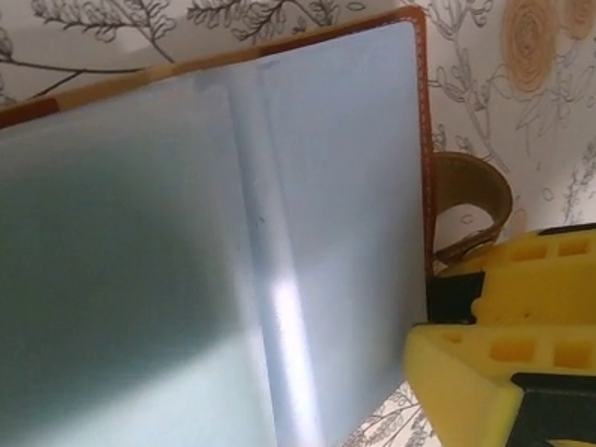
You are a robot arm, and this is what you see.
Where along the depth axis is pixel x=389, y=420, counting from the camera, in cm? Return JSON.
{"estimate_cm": 18.2}
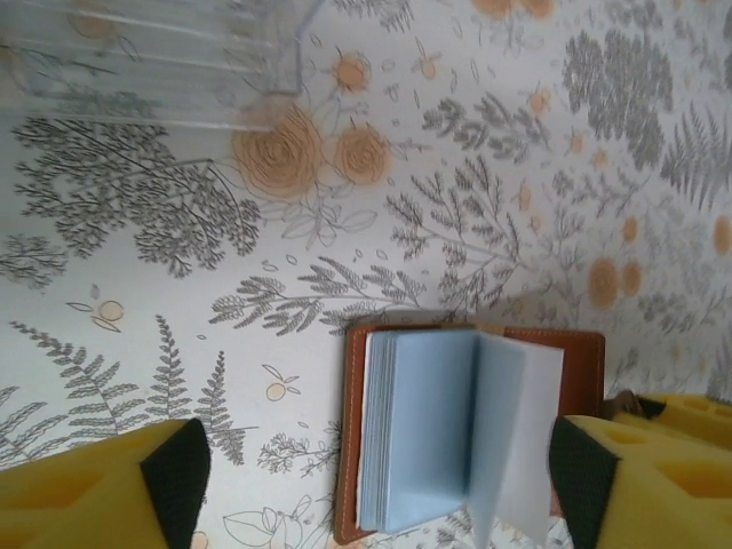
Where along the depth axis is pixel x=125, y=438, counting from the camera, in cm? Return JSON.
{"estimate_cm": 8.1}
